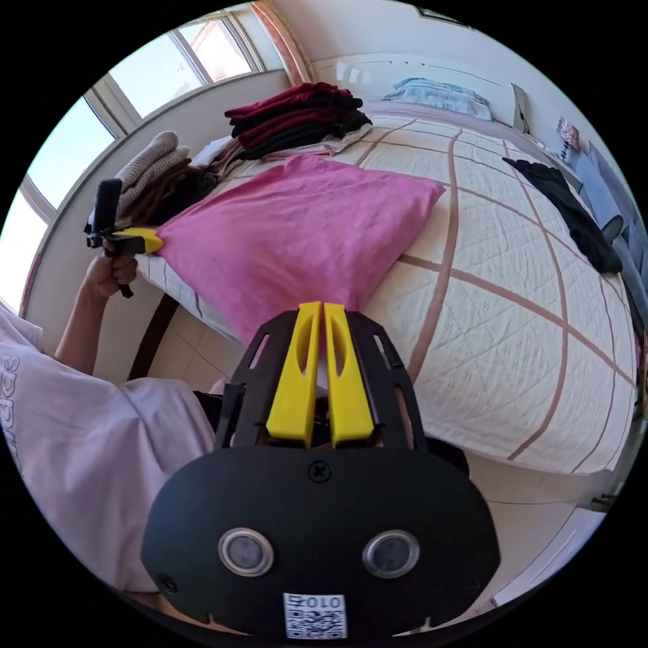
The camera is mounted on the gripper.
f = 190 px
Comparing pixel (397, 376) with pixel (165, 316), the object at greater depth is pixel (165, 316).
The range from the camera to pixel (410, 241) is 19.6 centimeters.
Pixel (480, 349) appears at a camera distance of 14.5 centimeters.
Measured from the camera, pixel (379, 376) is 7.6 centimeters away.
